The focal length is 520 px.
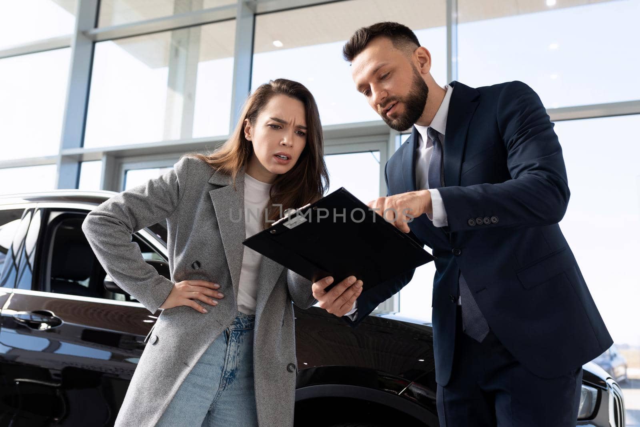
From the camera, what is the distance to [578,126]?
3941 mm

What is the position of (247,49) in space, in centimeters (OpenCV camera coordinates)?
(-72, -162, 514)

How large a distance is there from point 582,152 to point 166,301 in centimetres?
351

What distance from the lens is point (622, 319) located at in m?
3.66

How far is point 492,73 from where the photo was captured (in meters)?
4.23

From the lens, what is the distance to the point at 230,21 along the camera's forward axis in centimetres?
542

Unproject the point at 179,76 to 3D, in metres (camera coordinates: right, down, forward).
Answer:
(-1.49, -1.46, 5.54)

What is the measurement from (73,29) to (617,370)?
20.5 feet

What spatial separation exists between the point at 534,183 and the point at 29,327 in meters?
1.91

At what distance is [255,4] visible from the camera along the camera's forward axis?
17.2ft

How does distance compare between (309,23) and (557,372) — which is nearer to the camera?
(557,372)

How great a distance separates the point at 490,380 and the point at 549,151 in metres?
0.58

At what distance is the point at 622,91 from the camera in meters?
3.86

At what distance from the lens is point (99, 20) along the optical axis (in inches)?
235

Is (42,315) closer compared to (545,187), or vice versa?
(545,187)

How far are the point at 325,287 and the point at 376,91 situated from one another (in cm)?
62

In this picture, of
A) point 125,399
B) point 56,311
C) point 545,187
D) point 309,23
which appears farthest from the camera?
point 309,23

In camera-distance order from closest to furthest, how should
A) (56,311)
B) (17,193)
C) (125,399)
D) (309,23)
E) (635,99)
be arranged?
1. (125,399)
2. (56,311)
3. (17,193)
4. (635,99)
5. (309,23)

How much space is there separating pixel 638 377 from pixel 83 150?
5.26 m

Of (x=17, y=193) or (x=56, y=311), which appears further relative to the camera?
(x=17, y=193)

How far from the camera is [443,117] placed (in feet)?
5.01

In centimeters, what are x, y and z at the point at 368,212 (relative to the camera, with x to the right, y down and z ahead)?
(10, 0, 109)

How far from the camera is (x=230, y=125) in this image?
4742 mm
